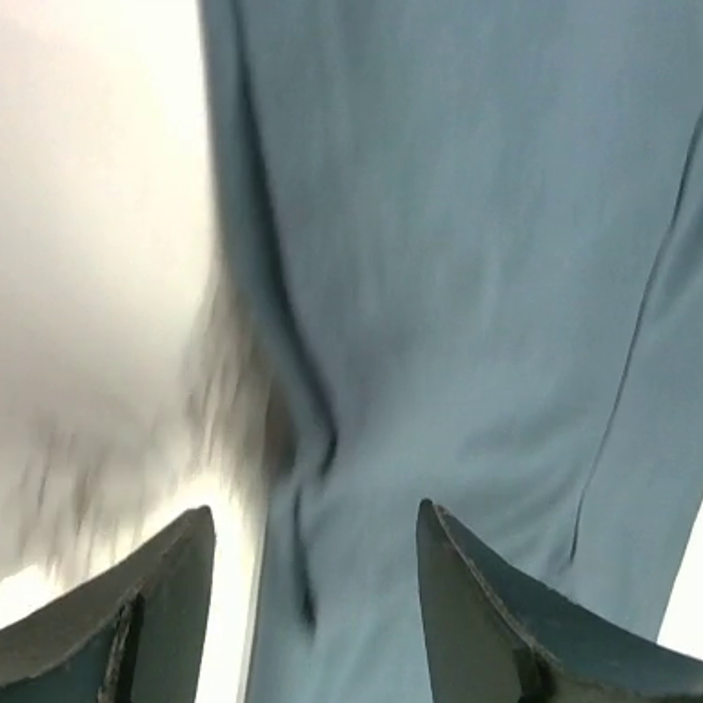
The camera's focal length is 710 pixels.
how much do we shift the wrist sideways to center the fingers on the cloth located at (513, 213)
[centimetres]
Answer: 5.6 cm to the right
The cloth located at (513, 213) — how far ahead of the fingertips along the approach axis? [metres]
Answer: roughly 0.091 m
